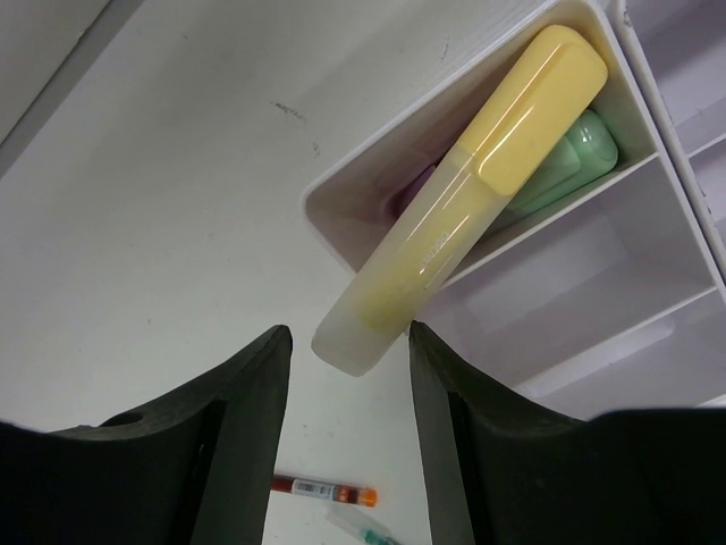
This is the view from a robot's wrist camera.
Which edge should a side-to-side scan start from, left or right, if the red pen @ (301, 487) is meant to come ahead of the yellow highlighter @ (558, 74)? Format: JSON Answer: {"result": "left"}
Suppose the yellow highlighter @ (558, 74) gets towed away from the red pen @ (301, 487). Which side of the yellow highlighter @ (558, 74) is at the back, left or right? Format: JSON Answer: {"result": "left"}
